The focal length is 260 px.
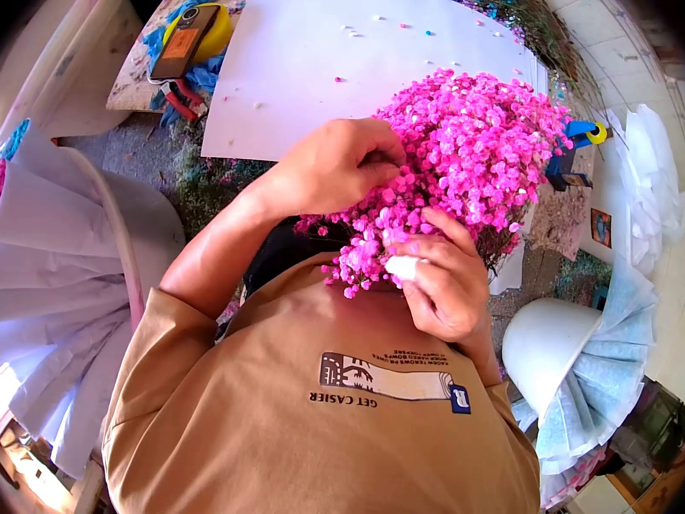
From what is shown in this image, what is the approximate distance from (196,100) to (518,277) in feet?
5.212

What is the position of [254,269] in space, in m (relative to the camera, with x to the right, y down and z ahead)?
(-0.134, 0.019, 0.390)

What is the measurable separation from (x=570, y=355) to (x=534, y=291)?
69.8 centimetres

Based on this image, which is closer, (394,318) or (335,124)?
(335,124)

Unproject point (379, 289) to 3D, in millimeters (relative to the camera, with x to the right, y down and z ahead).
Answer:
(46, 40, 328)

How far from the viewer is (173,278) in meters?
0.242

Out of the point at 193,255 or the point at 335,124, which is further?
the point at 193,255

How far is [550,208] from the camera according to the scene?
484 mm

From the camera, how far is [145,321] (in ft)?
0.684

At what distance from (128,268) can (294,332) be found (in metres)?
0.456

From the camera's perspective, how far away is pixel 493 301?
1276 millimetres

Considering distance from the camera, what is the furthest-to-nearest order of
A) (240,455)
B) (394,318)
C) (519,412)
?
(519,412), (394,318), (240,455)

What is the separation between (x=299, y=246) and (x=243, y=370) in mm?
223

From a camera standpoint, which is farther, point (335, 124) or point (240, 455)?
point (335, 124)

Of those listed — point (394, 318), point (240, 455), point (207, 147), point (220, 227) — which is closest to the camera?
point (240, 455)

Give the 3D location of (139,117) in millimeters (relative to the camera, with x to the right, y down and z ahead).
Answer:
(-948, -666, 829)

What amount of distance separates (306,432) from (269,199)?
171mm

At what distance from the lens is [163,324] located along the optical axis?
8.19 inches

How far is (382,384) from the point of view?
186 millimetres

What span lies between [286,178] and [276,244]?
187 mm

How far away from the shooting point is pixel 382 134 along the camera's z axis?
205 mm

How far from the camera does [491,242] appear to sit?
14.12 inches

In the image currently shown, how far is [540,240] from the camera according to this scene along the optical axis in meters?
0.499
